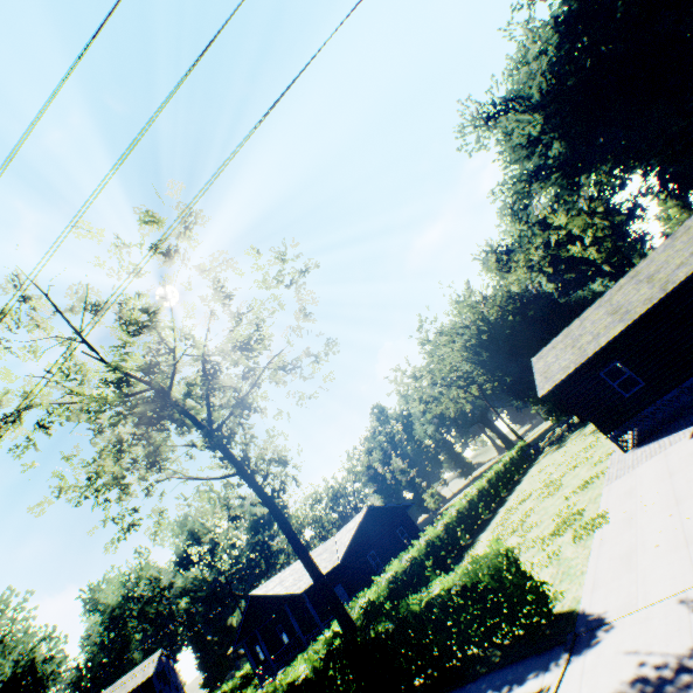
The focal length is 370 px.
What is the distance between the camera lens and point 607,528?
12332 millimetres

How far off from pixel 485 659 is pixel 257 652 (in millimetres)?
37165

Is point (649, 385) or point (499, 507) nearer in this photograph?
point (649, 385)

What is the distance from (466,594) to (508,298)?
42.2 m

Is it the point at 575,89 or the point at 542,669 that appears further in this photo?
the point at 575,89

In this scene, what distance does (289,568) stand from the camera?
1236 inches

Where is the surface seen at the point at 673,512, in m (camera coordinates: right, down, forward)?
(8.83, 4.51, 10.22)

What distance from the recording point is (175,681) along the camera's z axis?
50156 mm

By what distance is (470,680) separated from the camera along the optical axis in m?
9.60

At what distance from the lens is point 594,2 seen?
1304 inches

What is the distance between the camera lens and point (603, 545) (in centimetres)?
1144

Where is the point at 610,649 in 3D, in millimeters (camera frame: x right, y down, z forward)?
(5012, 5772, 7126)

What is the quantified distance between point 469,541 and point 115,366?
26.2 meters

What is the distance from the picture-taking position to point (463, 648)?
10.2m

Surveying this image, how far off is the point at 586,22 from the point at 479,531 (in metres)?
42.7

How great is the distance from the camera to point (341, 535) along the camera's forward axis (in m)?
34.3

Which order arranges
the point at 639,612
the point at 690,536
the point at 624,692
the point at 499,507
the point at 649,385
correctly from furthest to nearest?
the point at 499,507
the point at 649,385
the point at 690,536
the point at 639,612
the point at 624,692

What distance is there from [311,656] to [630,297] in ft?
72.7

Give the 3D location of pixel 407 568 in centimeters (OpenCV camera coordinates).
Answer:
(372, 1381, 2307)

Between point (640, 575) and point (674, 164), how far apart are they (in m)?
50.2

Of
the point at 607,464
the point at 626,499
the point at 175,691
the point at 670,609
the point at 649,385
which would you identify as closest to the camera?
the point at 670,609

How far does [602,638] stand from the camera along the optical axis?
7611 millimetres

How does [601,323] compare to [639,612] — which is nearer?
[639,612]
